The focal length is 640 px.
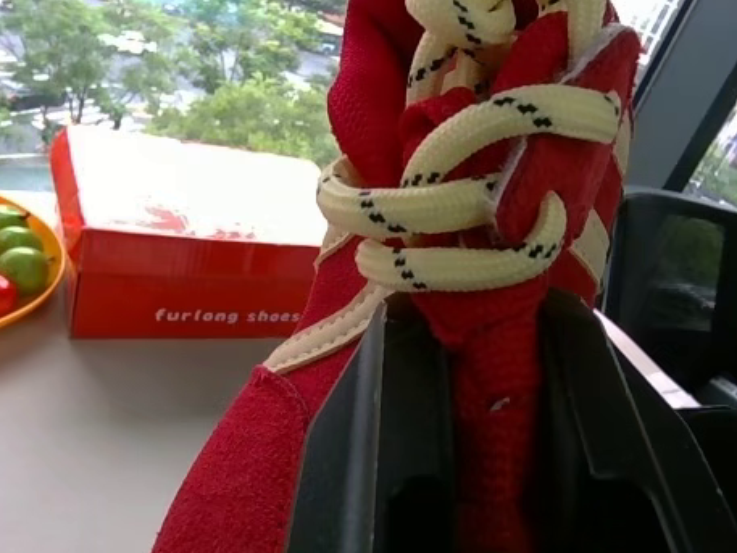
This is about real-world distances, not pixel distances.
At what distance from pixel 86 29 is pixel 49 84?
0.086 m

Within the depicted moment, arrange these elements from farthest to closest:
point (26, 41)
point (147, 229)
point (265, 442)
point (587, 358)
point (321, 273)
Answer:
point (26, 41) → point (147, 229) → point (321, 273) → point (265, 442) → point (587, 358)

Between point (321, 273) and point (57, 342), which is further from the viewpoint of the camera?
point (57, 342)

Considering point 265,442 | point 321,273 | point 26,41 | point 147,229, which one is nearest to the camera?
point 265,442

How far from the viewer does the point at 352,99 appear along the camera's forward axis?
10.0 cm

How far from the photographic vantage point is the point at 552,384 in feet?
0.215

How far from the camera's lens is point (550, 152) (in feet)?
0.237

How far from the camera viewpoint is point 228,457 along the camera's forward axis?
9.3 cm

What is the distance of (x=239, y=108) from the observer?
3.247 feet

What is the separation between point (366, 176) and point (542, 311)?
0.116 ft

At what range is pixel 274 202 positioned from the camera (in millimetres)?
486

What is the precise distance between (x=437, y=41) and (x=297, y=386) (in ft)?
0.175

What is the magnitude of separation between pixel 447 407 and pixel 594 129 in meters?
0.037

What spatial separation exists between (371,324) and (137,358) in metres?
0.388

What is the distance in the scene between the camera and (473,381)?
0.070 m

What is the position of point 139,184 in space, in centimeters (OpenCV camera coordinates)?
(-15.4, -6.2, 44.4)

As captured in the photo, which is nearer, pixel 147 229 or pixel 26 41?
pixel 147 229

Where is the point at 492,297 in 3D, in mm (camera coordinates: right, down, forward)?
(14, 2, 70)

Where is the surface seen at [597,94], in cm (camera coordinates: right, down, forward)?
(2.7, -2.2, 7.3)

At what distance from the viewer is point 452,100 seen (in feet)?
0.271

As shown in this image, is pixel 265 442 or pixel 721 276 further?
pixel 721 276

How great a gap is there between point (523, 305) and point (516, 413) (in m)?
0.012

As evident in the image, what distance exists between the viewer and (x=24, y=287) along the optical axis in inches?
17.16
